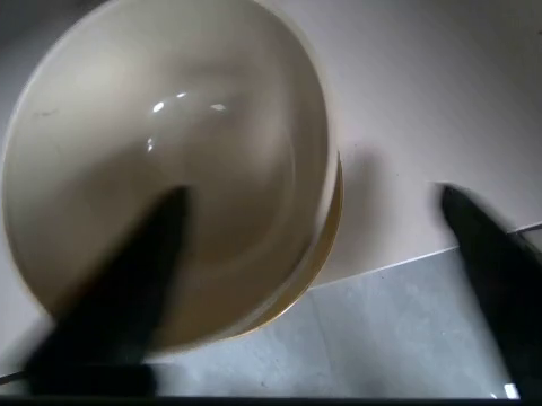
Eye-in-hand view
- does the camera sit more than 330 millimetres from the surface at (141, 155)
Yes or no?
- No.
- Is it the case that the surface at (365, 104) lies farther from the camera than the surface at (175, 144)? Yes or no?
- Yes.
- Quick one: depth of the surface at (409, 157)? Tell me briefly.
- Depth: 194 millimetres.
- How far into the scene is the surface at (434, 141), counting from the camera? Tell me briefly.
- Looks like 191 millimetres.
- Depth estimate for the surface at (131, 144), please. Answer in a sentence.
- It's about 167 millimetres away.
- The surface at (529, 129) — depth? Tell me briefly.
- 175 millimetres.
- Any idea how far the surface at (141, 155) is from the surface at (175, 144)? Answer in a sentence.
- My estimate is 16 millimetres.
